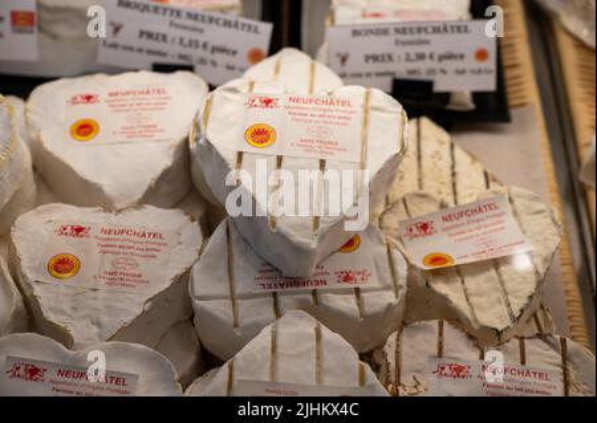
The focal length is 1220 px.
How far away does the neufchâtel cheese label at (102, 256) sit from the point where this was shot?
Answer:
60.2 cm
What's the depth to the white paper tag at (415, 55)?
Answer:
74.1 cm
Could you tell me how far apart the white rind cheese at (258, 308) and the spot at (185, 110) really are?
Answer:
12.9 cm
